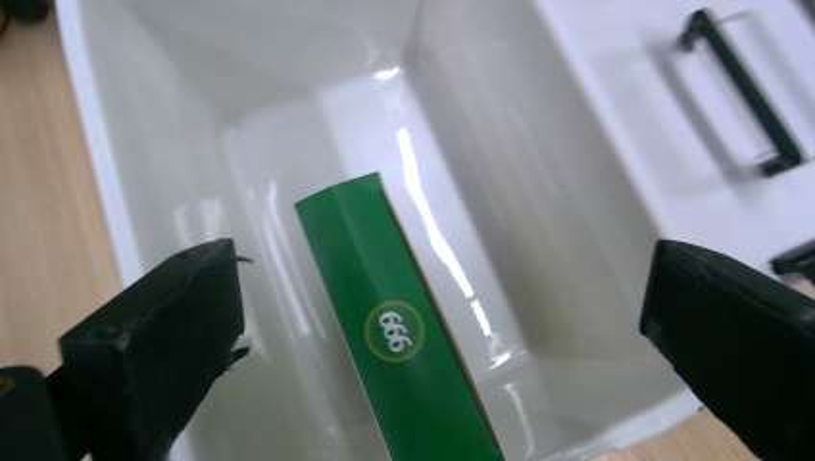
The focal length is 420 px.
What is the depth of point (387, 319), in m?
0.121
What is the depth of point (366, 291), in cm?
12.3
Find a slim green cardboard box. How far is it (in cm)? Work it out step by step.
Position in the image: (431, 419)
Endpoints: (352, 351), (436, 314)
Size in pixels = √((436 − 352)² + (351 − 314)²) = 92 px
Real size ≈ 2.7 cm
Distance = focal length × real size ÷ size in pixels = 420 × 2.7 ÷ 92 = 12.3 cm
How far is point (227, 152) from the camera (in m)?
0.275
